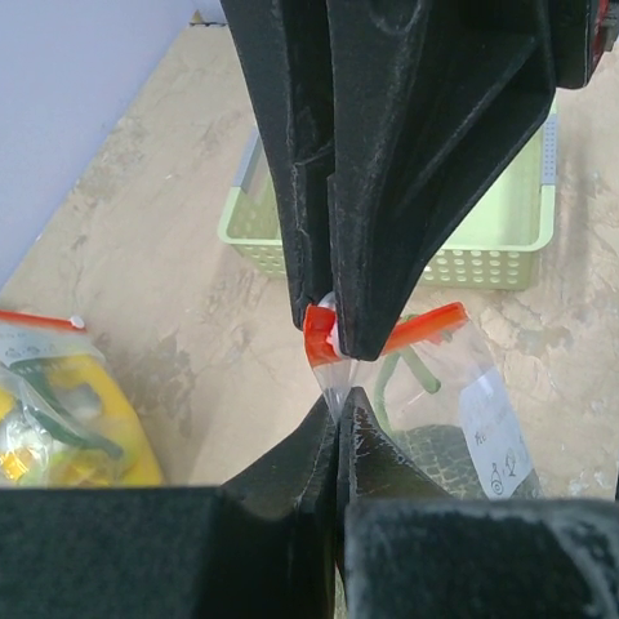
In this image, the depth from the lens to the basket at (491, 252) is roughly 16 inches.
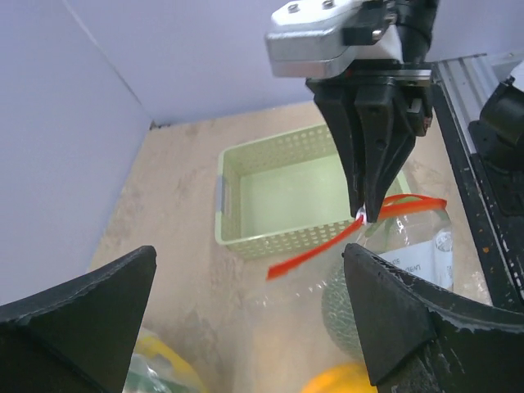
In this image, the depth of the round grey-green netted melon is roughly 13 inches.
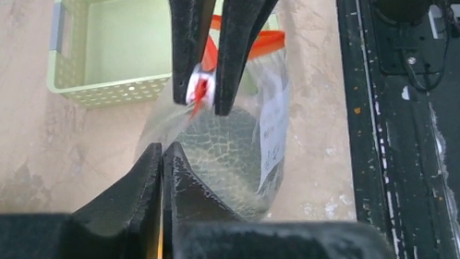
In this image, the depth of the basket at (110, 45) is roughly 22 inches.
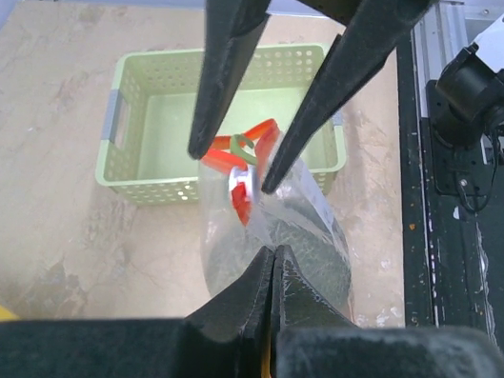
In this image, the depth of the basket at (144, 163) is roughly 21 inches.
